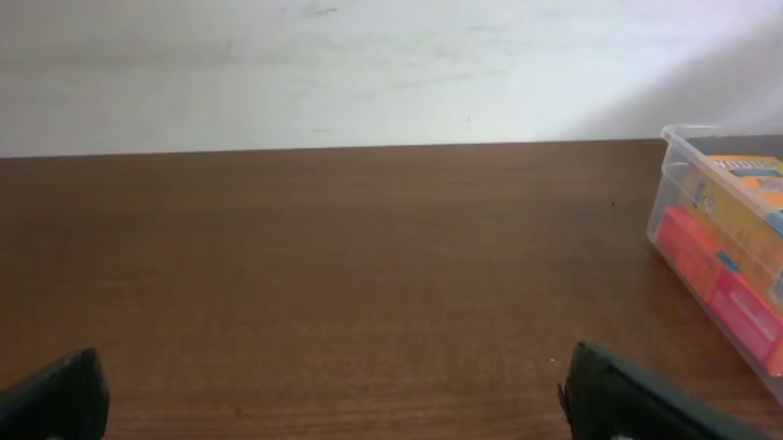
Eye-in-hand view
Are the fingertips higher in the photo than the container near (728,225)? no
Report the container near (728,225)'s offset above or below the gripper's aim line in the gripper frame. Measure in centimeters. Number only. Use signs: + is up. -8.5
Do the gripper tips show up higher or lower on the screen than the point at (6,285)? lower
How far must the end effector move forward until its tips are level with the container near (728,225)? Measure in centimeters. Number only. 21.4
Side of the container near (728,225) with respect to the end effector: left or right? right
